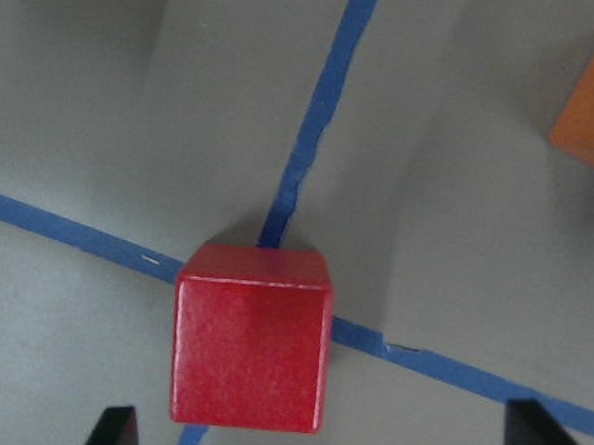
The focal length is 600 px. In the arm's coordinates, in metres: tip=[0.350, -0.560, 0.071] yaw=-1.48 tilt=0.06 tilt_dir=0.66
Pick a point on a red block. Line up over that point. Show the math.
Red block: at (253, 308)
Where the gripper would land: (313, 377)
Gap right in the image ≈ -0.018 m
Gap up in the image ≈ 0.022 m
Image right, in the arm's axes = (cos(yaw), sin(yaw)) = (cos(-1.48), sin(-1.48)) = (0.091, -0.996)
Image up, in the arm's axes = (-sin(yaw), cos(yaw)) = (0.996, 0.091)
Move = gap right × image right + gap up × image up = -0.018 × (0.091, -0.996) + 0.022 × (0.996, 0.091) = (0.020, 0.020) m
New position = tip + move = (0.350, -0.560) + (0.020, 0.020) = (0.370, -0.540) m
Distance to move = √(0.020² + 0.020²) = 0.028 m
Lined up before moving (within 0.02 m)? 0.028 ≥ 0.02, so no
